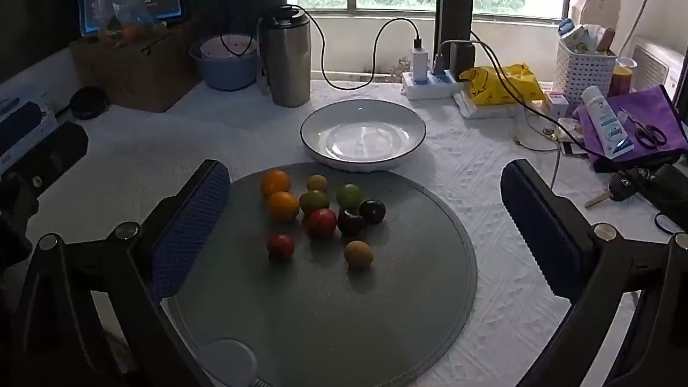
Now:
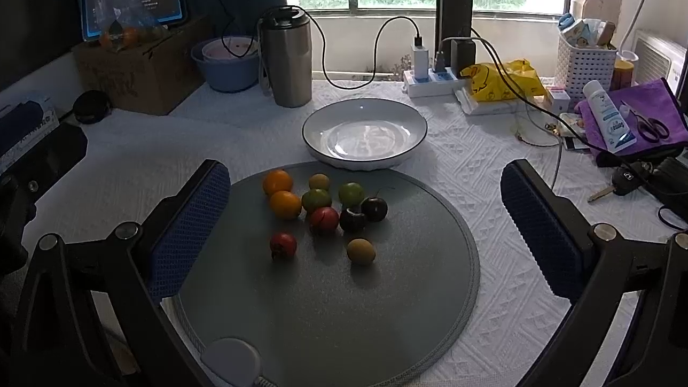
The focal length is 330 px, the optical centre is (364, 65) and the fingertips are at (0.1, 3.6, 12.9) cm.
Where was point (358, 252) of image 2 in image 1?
[356, 255]
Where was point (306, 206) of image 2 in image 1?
[304, 207]
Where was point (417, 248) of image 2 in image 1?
[415, 251]
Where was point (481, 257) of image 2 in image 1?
[478, 262]
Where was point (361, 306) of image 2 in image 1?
[358, 309]
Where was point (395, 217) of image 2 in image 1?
[393, 220]
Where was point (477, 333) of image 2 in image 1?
[474, 337]
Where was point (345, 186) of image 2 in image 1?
[343, 188]
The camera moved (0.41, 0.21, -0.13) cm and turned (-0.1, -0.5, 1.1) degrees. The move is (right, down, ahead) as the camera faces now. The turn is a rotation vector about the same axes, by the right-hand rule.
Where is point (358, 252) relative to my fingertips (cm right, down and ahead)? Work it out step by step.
Match in image 1: (356, 255)
Lens distortion: too large to triangulate
Depth ≈ 27.3 cm
Right of the camera ≈ -0.5 cm
Down from the camera ≈ 17.5 cm
From the fingertips = (right, down, depth) - fingertips = (-0.5, 17.5, 27.3) - (0.1, 3.6, 12.9) = (-0.6, 13.9, 14.4) cm
If I closed now, would that point be between the fingertips? no
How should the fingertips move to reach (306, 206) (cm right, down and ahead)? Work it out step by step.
Match in image 1: (304, 207)
Lens distortion: small
Corrected for the turn = (304, 207) rotated by (0.1, 0.5, -1.1) degrees = (310, 207)
Parallax in x = 310 - 306 = 4 px, too small to triangulate
Depth ≈ 33.6 cm
Right of the camera ≈ -6.3 cm
Down from the camera ≈ 15.5 cm
From the fingertips = (right, down, depth) - fingertips = (-6.3, 15.5, 33.6) - (0.1, 3.6, 12.9) = (-6.4, 11.9, 20.7) cm
If I closed now, would that point be between the fingertips? no
